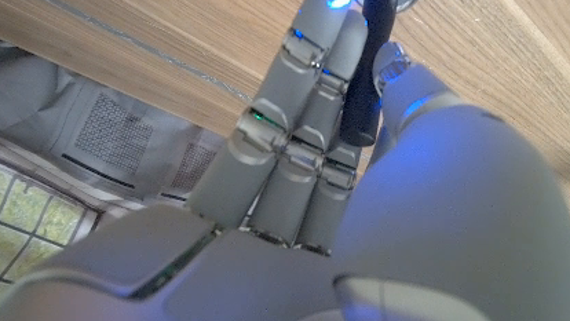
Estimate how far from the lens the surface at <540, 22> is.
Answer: about 20.6 centimetres
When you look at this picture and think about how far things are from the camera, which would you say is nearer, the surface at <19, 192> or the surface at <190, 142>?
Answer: the surface at <19, 192>
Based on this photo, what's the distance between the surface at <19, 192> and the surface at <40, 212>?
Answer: about 4.1 centimetres
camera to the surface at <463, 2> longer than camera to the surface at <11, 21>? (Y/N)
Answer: N
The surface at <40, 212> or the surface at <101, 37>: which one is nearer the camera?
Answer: the surface at <101, 37>
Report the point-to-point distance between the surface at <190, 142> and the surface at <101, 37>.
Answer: about 27.8 centimetres
